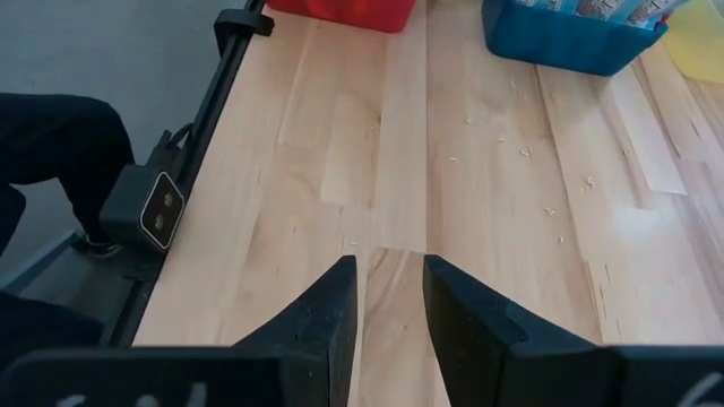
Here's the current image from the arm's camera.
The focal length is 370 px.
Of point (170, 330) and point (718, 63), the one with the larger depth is point (718, 63).
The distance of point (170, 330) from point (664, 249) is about 16 inches.
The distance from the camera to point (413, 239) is 12 inches.
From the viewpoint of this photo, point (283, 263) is 11 inches away.
